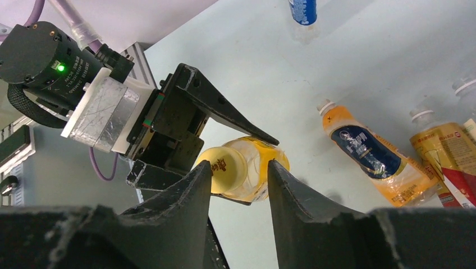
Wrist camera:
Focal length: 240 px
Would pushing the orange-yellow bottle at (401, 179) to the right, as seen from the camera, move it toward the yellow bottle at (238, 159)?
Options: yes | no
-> no
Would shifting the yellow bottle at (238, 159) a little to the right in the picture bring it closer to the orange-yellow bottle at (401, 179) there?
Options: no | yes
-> yes
